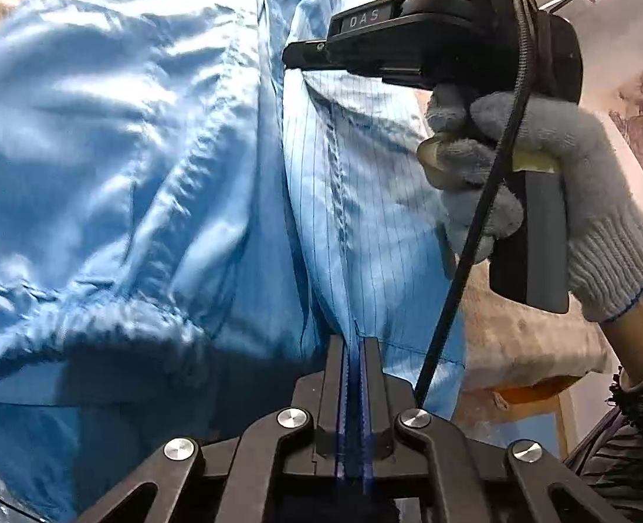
Is the distance from the camera to point (212, 30) smaller than the distance from the camera to point (259, 294)? Return a boolean. false
How much distance separates the camera from point (154, 16) in millimeters? Digits only. 171
Identify the one closer to the camera: point (274, 433) or point (508, 246). point (274, 433)
Point (176, 193) — depth in millimeters? Digits only. 130
Point (508, 246) to point (612, 246), how far in millimeters? Digits only. 57
depth from camera for point (612, 246)
Use millimeters. Digits only. 135
how far between point (212, 30) and point (154, 16)
Use millimeters. Digits only. 41
